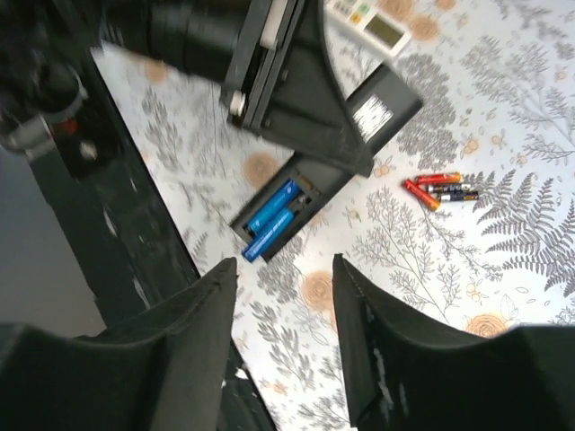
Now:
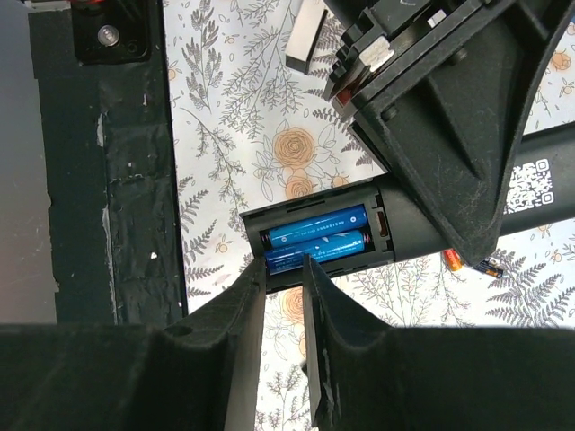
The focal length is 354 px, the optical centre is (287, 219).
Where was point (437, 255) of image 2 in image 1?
[415, 203]
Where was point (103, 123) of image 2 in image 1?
[109, 216]
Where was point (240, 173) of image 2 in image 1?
[227, 208]
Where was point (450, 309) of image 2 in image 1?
[448, 243]
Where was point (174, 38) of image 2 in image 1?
[136, 128]
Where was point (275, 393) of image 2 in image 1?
[330, 377]
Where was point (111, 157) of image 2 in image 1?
[125, 239]
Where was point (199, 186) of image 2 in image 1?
[199, 232]
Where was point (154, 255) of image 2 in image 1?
hidden
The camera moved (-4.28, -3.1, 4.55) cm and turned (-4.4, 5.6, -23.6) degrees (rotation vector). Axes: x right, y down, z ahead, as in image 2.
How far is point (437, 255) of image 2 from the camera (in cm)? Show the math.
Match in image 1: (415, 203)
Lens distortion: small
Without the rotation = (415, 203) rotated by (4.4, -5.6, 23.6) degrees = (379, 222)
Disparity in x = 379 - 437 = -58 px
Pixels from centre = 379 - 287 = 92 px
Depth = (focal length × move right - pixels from centre × move ahead) / disparity = (354 × (-4.28) - 92 × 4.55) / (-58) = (-1515.12 - 418.6) / (-58) = -1933.72 / (-58) = 33.3 cm
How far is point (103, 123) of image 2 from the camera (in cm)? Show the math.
Match in image 1: (109, 216)
Lens distortion: small
Without the rotation = (109, 216) rotated by (4.4, -5.6, 23.6) degrees = (85, 105)
Disparity in x = 85 - 103 = -18 px
Pixels from centre = 85 - 287 = -202 px
Depth = (focal length × move right - pixels from centre × move ahead) / disparity = (354 × (-4.28) - (-202) × 4.55) / (-18) = (-1515.12 - (-919.1)) / (-18) = -596.02 / (-18) = 33.1 cm
